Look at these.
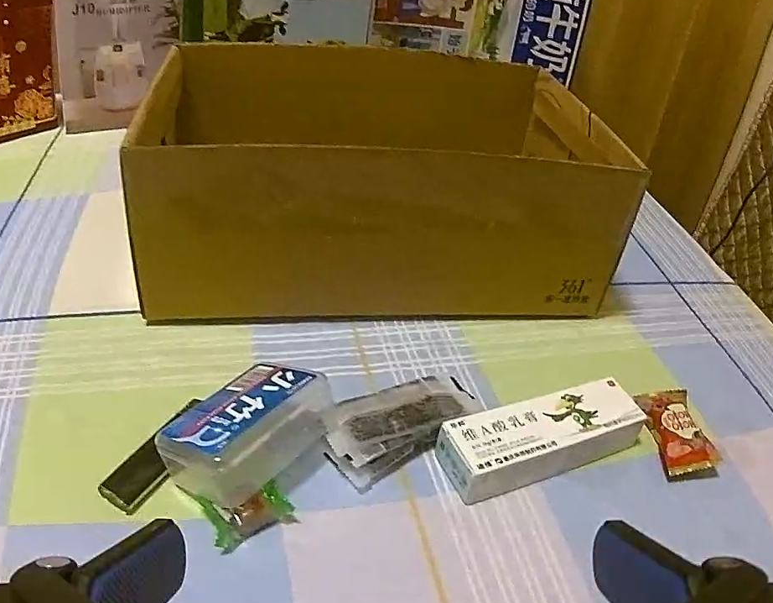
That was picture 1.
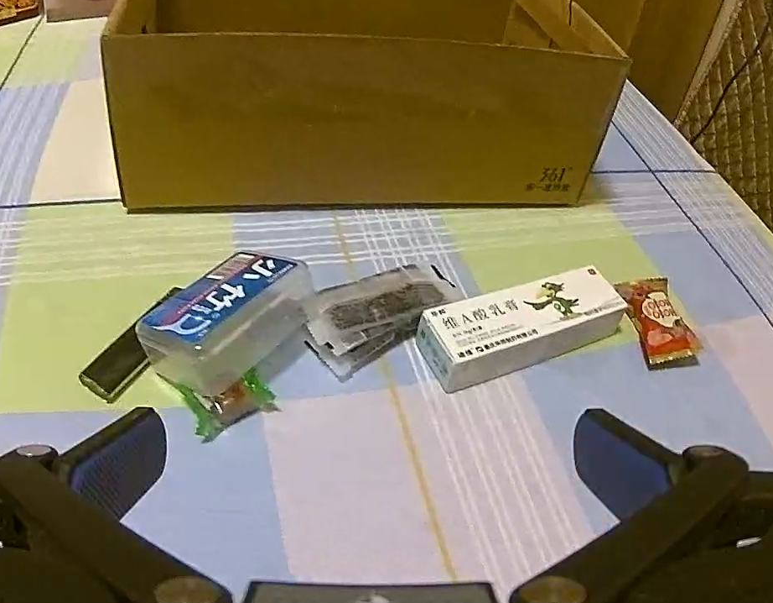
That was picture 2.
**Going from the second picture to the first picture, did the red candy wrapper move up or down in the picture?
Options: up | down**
down

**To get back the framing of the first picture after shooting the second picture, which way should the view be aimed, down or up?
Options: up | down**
up

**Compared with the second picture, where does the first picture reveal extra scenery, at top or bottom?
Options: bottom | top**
top

